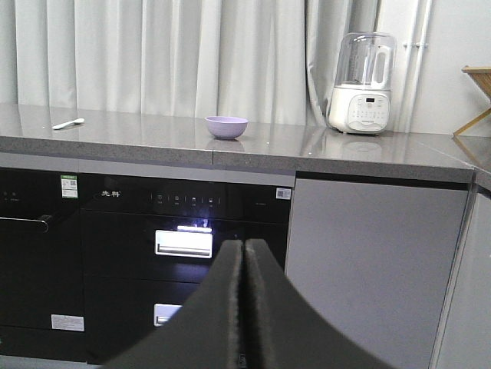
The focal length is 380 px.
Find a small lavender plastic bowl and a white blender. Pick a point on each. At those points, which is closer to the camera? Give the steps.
Small lavender plastic bowl: pixel (224, 127), depth ≈ 113.5 cm
White blender: pixel (360, 101), depth ≈ 139.1 cm
Compare the depths: 113.5 < 139.1
Answer: small lavender plastic bowl
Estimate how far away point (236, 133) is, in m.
1.158
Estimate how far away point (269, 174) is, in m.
1.042
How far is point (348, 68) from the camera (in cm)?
153.3
